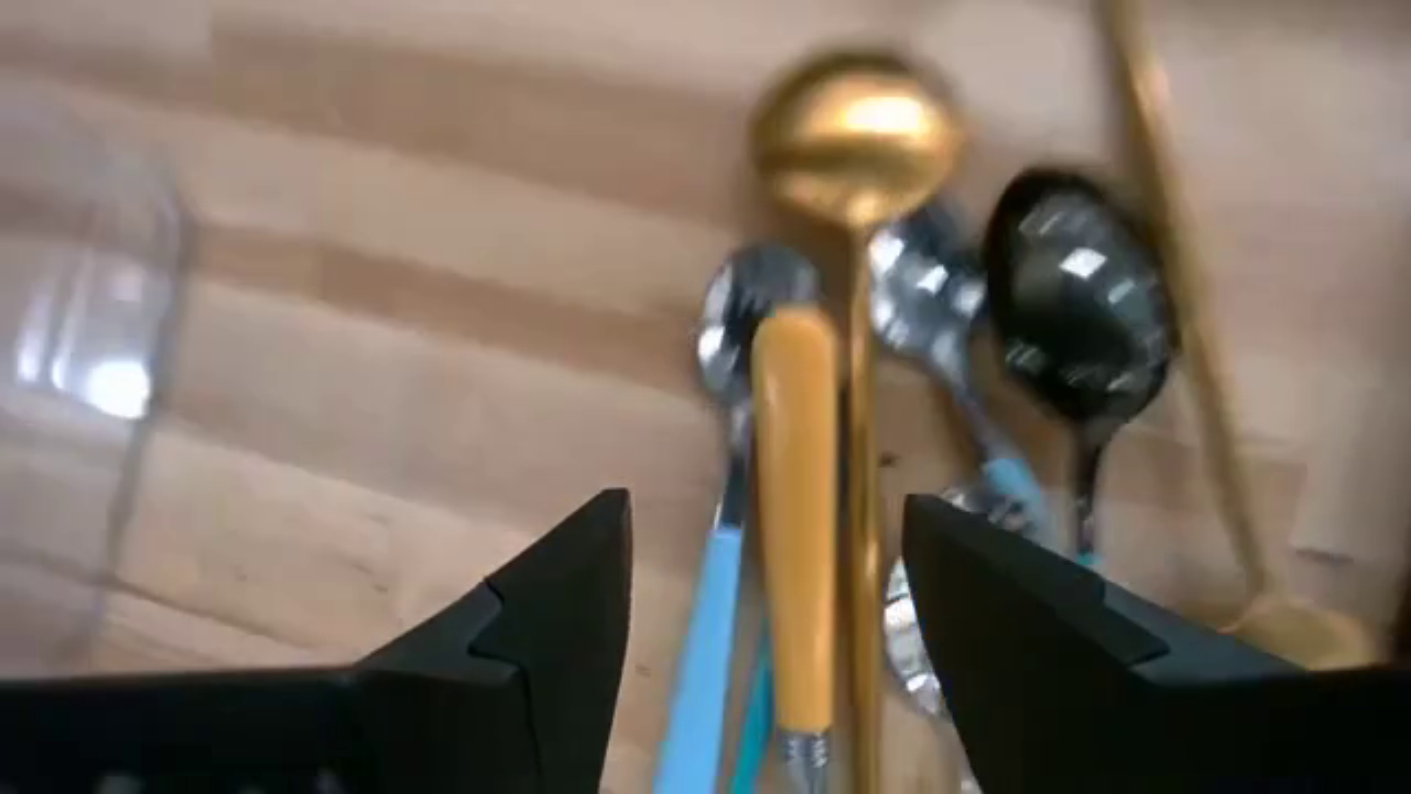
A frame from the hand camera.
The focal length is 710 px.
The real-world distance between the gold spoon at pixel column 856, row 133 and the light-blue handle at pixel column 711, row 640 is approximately 5.0 in.
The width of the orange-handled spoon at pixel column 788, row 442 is 0.7 in.
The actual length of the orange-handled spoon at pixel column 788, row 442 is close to 4.0 in.
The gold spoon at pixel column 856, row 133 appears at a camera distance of 6.6 in.
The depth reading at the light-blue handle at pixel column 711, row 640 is 6.9 in.
